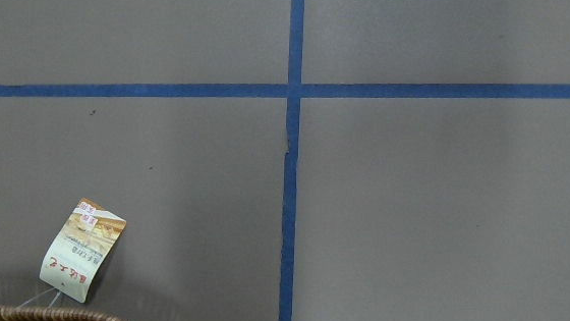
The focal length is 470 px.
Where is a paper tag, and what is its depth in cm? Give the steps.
Location: (92, 230)
Edge pixels: (59, 288), (102, 208)
Size in the image = sqrt((102 - 59)^2 + (288 - 208)^2) = 91 px
Actual size: about 7.0 cm
Depth = focal length * actual size / size in the image = 470 * 7.0 / 91 = 36.2 cm
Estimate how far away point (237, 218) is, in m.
0.357
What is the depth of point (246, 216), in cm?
35.6
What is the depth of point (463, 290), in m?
0.337
